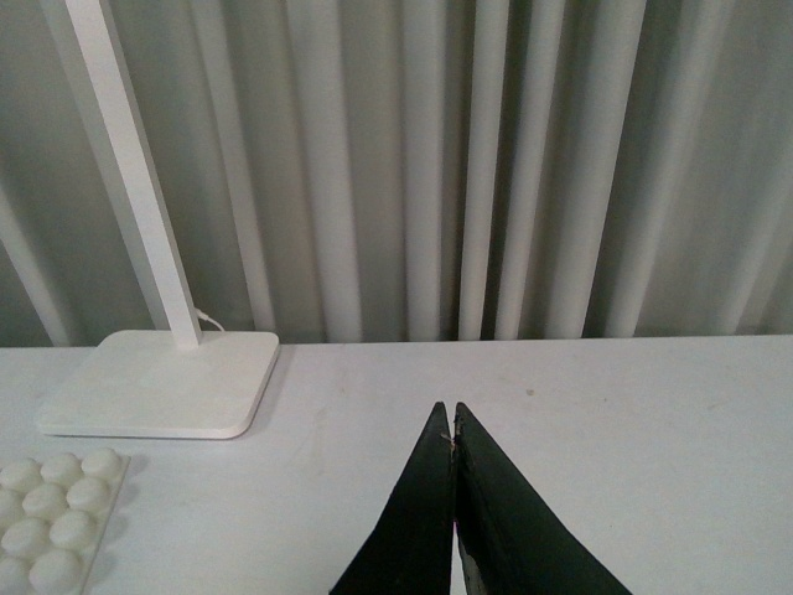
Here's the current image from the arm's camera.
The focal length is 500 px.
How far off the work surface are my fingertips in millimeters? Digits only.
272
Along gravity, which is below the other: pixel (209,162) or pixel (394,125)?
pixel (209,162)
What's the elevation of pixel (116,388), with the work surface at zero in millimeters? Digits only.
16
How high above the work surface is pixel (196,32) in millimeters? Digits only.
334
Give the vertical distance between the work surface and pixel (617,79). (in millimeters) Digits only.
294
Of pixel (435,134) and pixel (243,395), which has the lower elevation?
pixel (243,395)
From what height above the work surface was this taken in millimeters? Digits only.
341
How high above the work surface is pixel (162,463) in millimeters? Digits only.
0
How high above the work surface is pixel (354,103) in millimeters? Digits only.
266
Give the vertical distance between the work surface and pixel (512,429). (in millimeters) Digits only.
0
